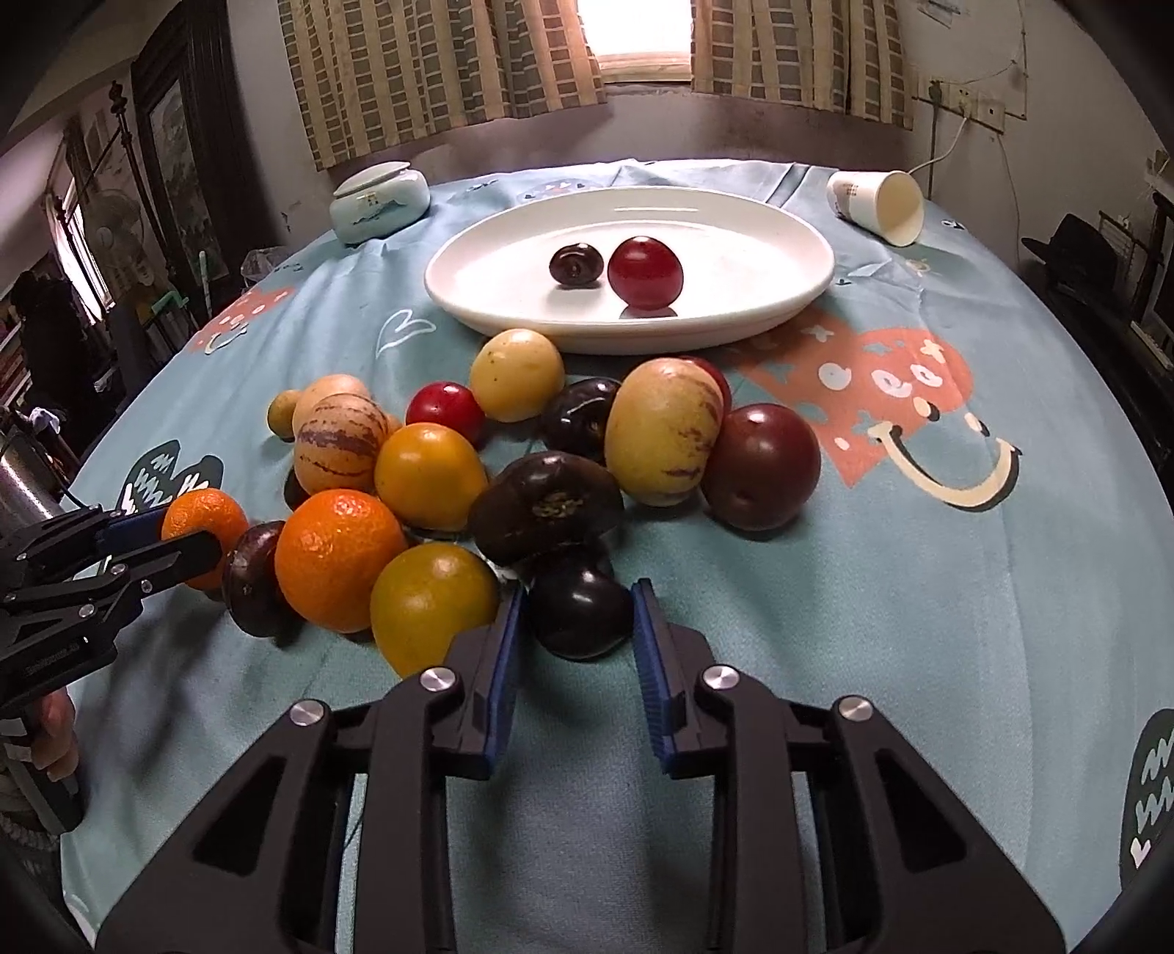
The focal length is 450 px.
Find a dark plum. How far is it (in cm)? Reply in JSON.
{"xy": [580, 613], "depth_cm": 11.3}
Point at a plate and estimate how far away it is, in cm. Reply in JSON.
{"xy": [771, 243], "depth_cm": 26.6}
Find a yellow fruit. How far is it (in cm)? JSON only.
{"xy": [434, 606], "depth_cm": 10.7}
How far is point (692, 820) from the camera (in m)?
0.086
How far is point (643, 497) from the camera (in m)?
0.134
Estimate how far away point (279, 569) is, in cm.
11.7
